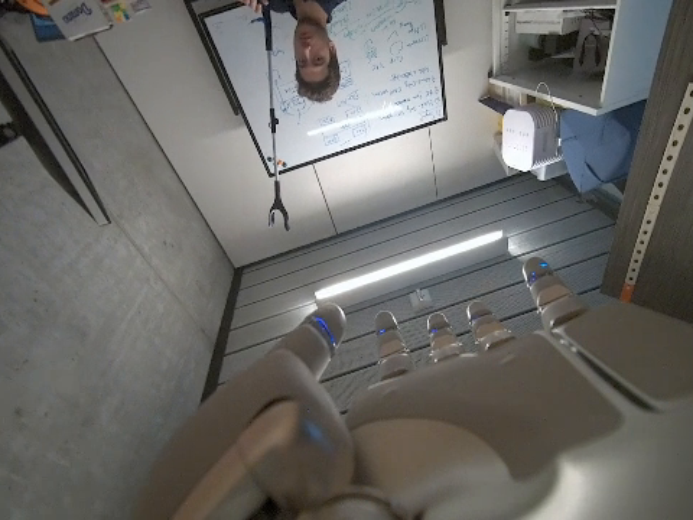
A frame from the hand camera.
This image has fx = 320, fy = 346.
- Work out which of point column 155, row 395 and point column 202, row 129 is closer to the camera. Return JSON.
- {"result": "point column 155, row 395"}
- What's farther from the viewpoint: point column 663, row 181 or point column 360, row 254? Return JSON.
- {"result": "point column 360, row 254"}
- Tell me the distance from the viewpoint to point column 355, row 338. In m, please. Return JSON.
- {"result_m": 1.82}
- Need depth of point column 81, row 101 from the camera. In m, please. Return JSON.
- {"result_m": 1.69}
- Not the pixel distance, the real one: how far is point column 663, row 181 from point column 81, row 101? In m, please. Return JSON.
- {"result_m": 2.49}
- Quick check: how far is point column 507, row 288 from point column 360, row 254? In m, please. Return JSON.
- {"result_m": 1.07}
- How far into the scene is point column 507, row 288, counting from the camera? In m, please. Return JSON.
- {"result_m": 1.74}
